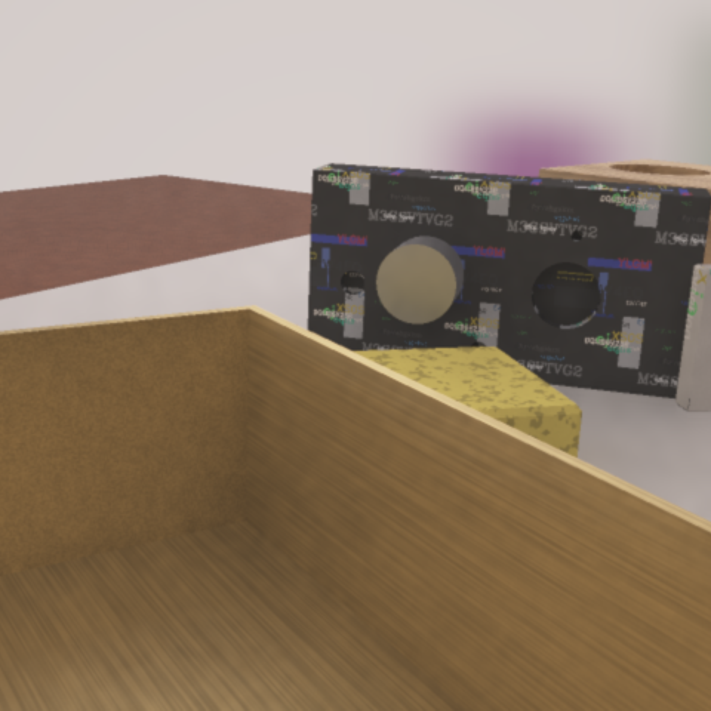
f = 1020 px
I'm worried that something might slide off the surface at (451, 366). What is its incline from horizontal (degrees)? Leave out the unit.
0

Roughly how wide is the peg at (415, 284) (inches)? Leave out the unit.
1

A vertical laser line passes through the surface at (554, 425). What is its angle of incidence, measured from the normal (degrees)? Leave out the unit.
90

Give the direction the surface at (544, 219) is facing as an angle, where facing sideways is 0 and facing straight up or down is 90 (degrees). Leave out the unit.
0

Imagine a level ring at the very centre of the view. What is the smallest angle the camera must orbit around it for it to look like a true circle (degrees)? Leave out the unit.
74

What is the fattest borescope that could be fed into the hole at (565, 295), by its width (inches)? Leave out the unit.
1

